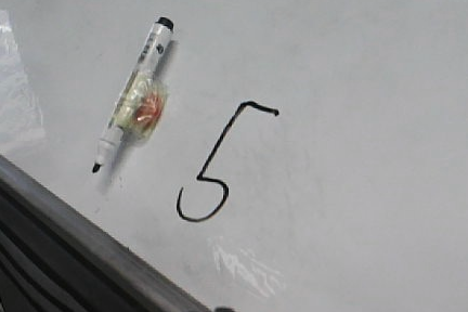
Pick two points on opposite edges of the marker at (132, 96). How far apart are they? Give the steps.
Physical span ≈ 13.1 cm
Edge pixels: (97, 172), (168, 18)
Span in the image = √((168 - 97)² + (172 - 18)²) = 170 px
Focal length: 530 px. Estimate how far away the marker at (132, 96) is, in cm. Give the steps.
Depth = focal length · physical span / span in the image = 530 · 13.1 / 170 = 40.8 cm
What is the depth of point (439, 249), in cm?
26.9
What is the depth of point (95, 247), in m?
0.404
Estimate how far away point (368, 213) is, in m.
0.296
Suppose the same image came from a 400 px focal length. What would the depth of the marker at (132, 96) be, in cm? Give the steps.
Depth = focal length · physical span / span in the image = 400 · 13.1 / 170 = 30.8 cm
